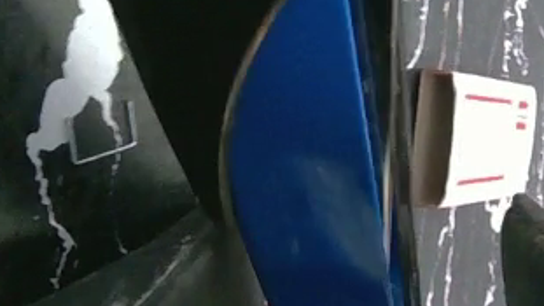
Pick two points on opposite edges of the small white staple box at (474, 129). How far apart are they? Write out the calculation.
Actual size ≈ 3.8 cm
Endpoints: (469, 203), (478, 76)
Size in pixels = √((478 - 469)² + (203 - 76)²) = 127 px
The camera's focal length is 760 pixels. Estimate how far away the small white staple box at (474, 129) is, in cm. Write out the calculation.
Distance from the camera = focal length × actual size / size in pixels = 760 × 3.8 / 127 = 22.7 cm
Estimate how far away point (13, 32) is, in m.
0.109
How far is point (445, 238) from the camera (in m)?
0.242
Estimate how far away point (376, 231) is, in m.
0.100
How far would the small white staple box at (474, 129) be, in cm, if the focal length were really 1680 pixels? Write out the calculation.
Distance from the camera = focal length × actual size / size in pixels = 1680 × 3.8 / 127 = 50.3 cm
